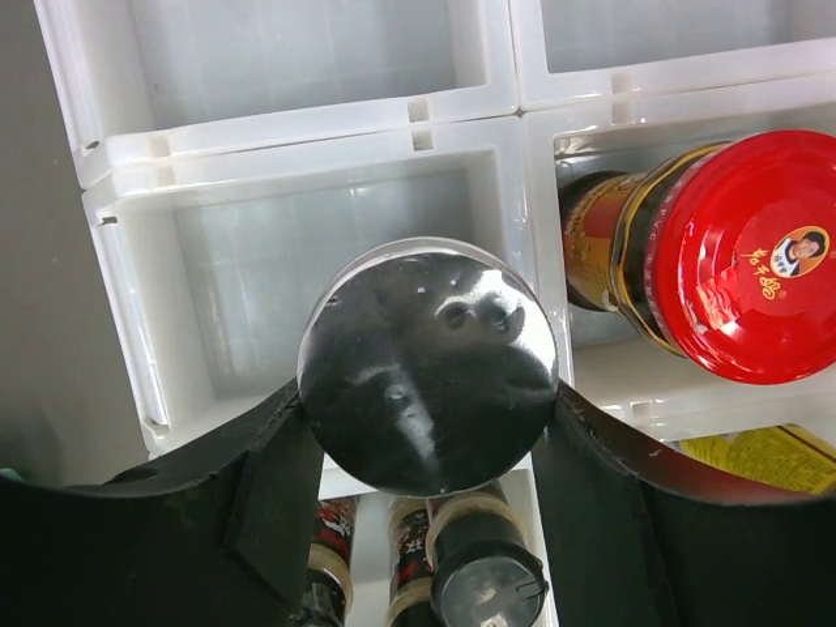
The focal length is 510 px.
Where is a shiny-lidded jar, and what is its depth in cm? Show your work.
Position in the image: (426, 366)
Edges: (306, 413), (548, 322)
Size in the image = √((548 − 306)² + (413 − 322)²) = 259 px
True size ≈ 5.5 cm
Depth = focal length × true size / size in the image = 510 × 5.5 / 259 = 10.8 cm
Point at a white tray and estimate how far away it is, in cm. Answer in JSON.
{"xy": [301, 124], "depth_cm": 17.3}
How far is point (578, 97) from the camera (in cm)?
17.6
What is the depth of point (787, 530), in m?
0.042
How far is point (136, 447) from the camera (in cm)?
27.1
